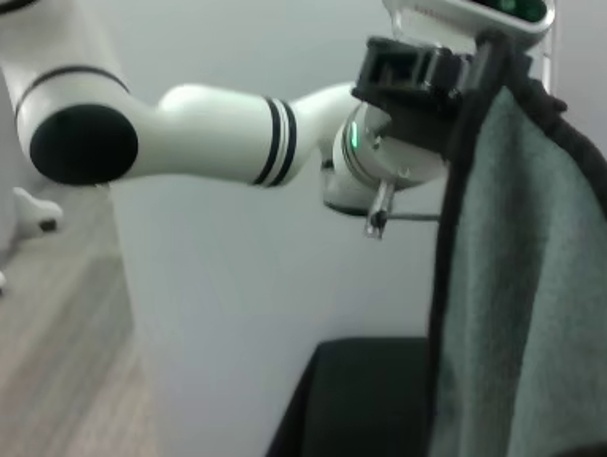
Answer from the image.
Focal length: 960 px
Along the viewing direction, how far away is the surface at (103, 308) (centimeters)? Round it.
Roughly 234 cm.
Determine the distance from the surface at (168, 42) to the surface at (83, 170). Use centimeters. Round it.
Roughly 29 cm.
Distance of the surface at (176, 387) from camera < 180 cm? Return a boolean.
True
